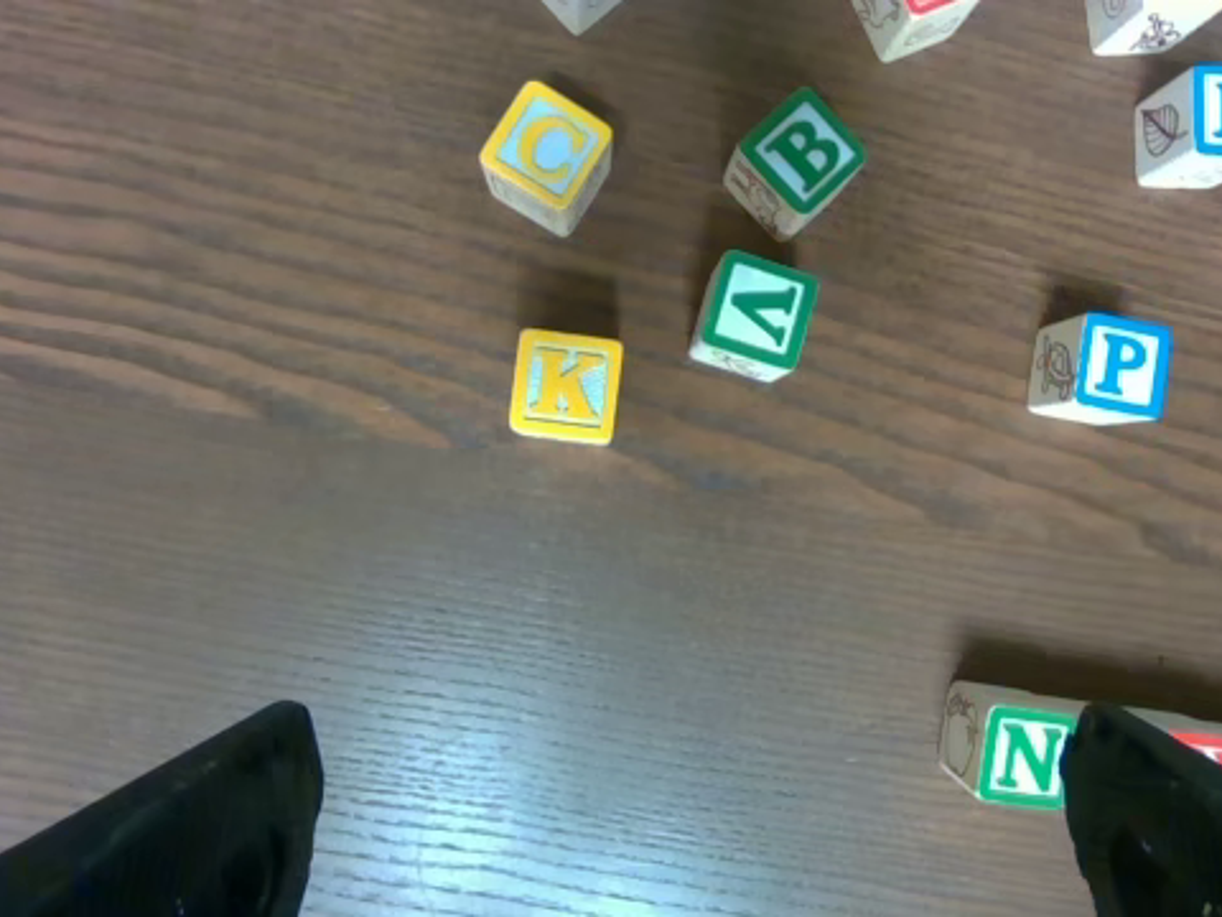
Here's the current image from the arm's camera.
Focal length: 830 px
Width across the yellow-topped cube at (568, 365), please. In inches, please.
1.2 in.
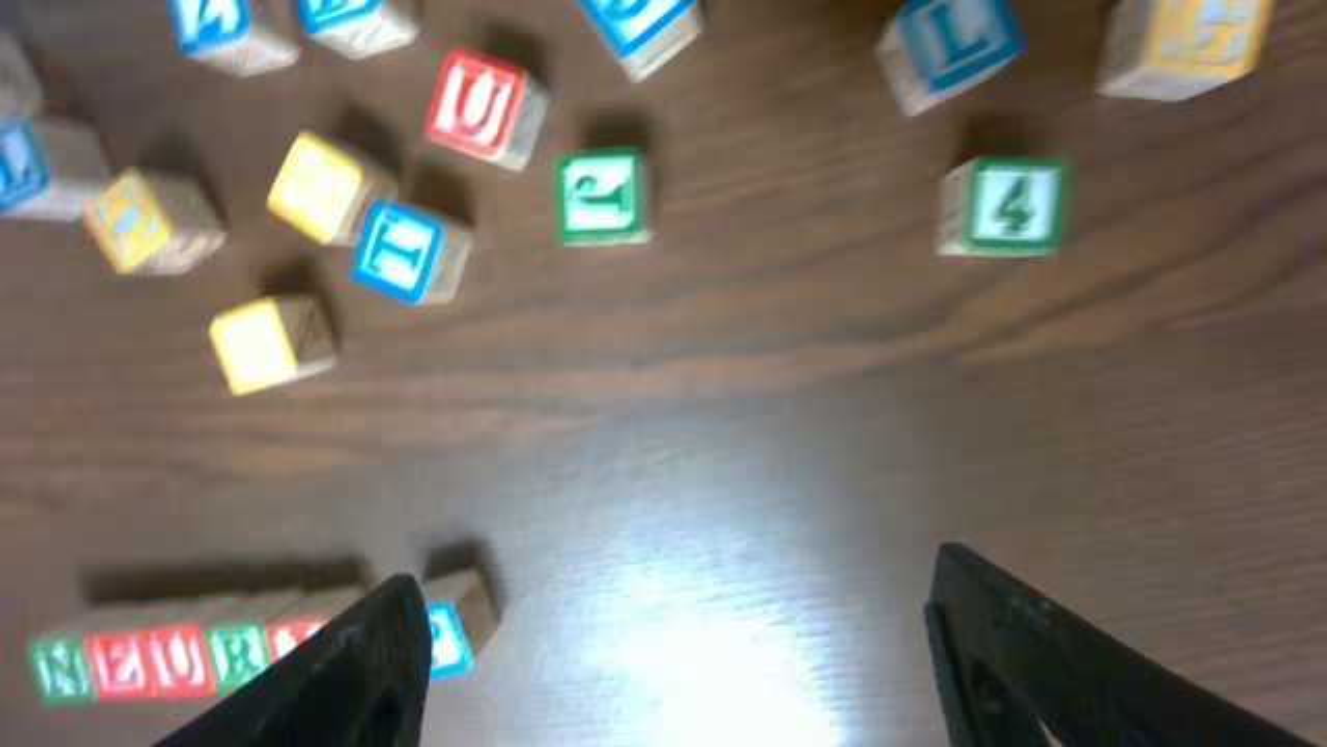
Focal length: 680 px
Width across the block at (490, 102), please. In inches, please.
1.6 in.
